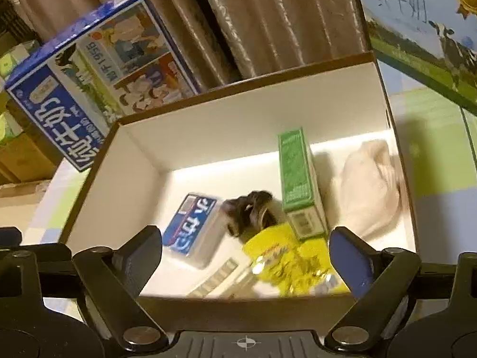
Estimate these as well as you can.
The displacement taking the yellow packet seen at (285,259) to the blue tissue pack seen at (192,230), expressed in the camera's left/right, up/down and forward/back, is 10cm to the left, 2cm up and 6cm forward.
If the white cloth seen at (368,194) were picked up and set down at the dark blue milk carton case seen at (99,75), it would have traveled across the image to the left.
If the robot picked up the dark blue milk carton case seen at (99,75), it would carry it to the dark scrunchie by moving it to the right in the frame.
